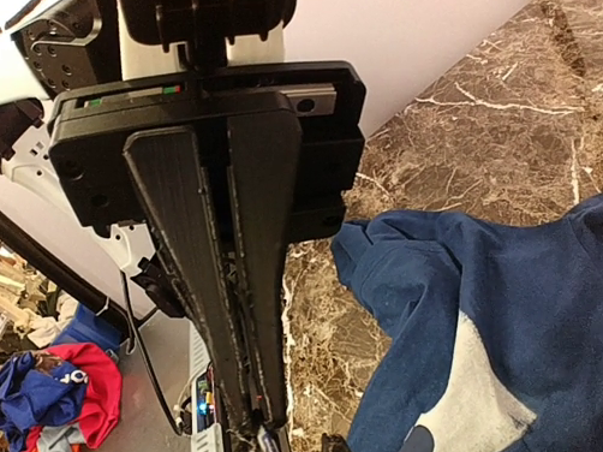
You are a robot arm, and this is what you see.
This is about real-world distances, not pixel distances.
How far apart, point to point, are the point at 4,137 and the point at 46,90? Around 17.4 cm.
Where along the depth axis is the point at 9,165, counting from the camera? Around 34.3 cm.
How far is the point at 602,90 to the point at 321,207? Around 38.5 cm.
